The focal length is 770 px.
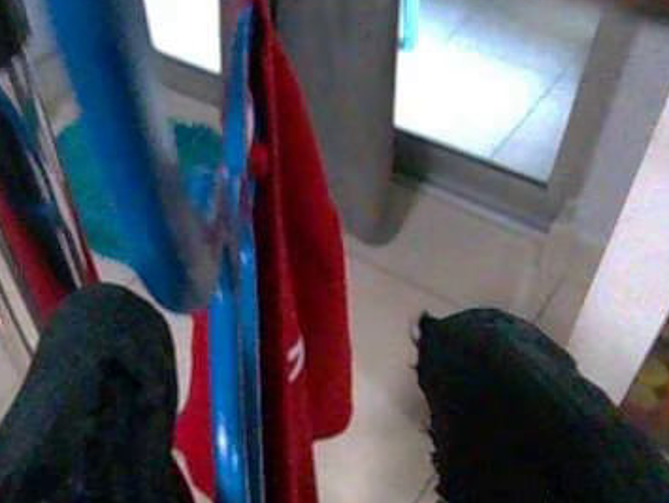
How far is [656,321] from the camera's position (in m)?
0.639

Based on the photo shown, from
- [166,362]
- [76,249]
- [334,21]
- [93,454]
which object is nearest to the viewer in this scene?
[93,454]

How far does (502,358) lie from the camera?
86 millimetres

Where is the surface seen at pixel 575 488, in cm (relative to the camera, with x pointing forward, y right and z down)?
(7.1, 2.1, 2.1)

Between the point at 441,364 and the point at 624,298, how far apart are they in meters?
0.584

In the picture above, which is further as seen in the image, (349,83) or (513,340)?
(349,83)

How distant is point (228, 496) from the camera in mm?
103

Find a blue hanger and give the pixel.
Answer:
(238, 432)

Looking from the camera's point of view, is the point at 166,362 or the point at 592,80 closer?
the point at 166,362

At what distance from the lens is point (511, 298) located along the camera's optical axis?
1155 mm

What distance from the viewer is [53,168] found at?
0.349ft

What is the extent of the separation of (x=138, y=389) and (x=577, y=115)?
1.030 metres

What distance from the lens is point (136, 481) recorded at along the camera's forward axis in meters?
0.069

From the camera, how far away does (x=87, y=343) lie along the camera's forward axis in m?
0.076

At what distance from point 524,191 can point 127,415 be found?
119.4 centimetres

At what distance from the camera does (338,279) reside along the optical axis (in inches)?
9.77

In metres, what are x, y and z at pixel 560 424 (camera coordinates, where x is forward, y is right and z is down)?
(0.075, 0.021, 0.016)

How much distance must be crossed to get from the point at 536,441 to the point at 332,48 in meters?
0.893
